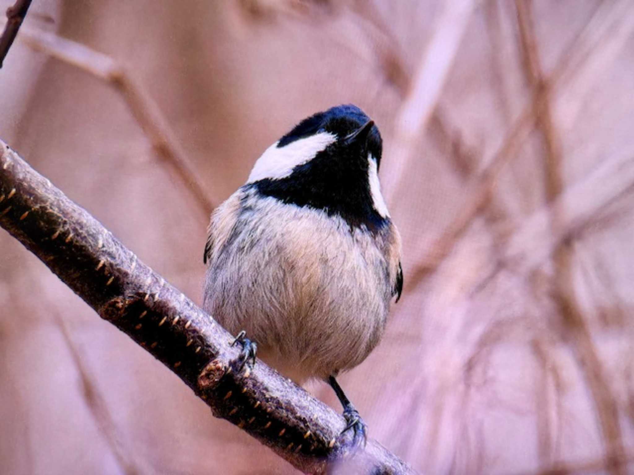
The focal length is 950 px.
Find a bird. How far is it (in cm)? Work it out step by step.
Location: (309, 253)
Edge pixels: (297, 382), (322, 111)
Size in pixels = √((322 − 297)² + (382 − 111)²) = 272 px
Actual size ≈ 7.0 cm
Depth = focal length × actual size ÷ size in pixels = 950 × 7.0 ÷ 272 = 24.4 cm
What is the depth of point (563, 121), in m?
0.28
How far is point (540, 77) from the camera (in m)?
0.29
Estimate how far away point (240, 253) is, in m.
0.24
